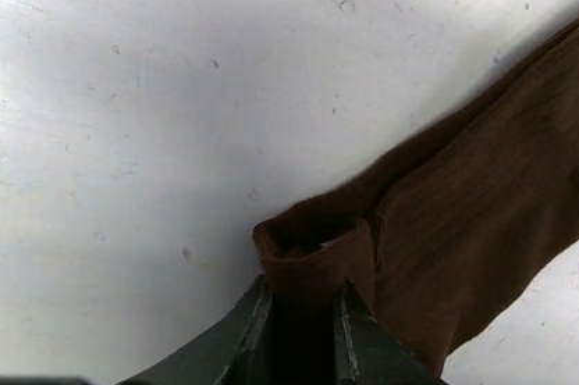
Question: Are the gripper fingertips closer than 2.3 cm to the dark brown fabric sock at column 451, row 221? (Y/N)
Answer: N

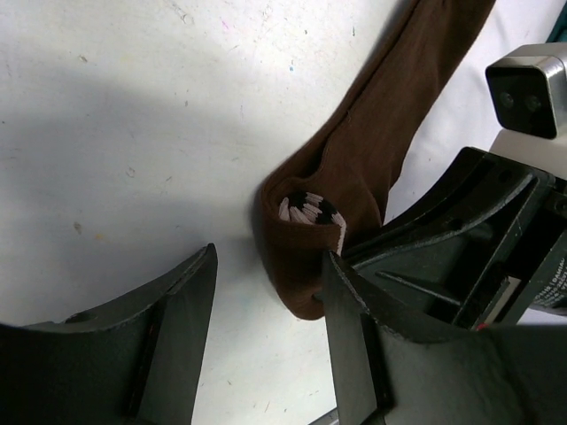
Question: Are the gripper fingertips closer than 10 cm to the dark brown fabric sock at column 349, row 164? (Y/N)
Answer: Y

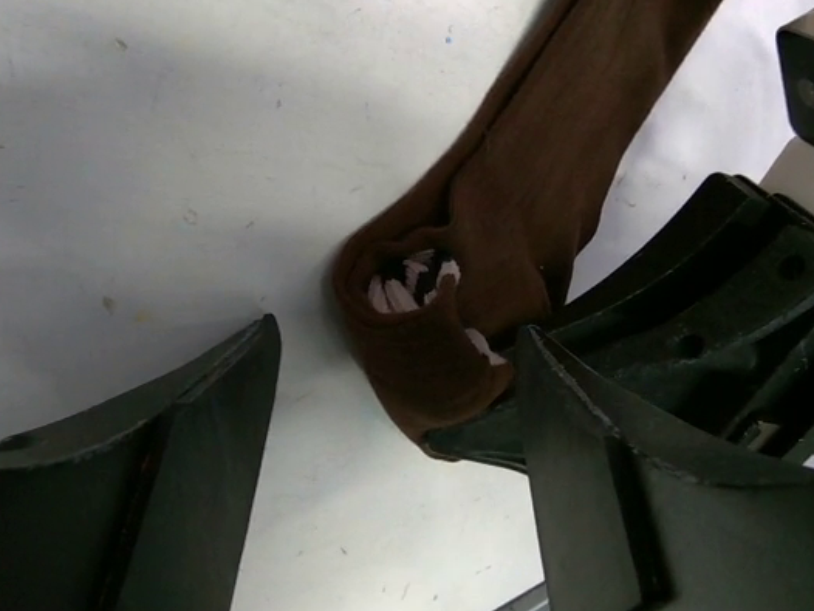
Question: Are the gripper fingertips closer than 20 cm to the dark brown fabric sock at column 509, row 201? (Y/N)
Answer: Y

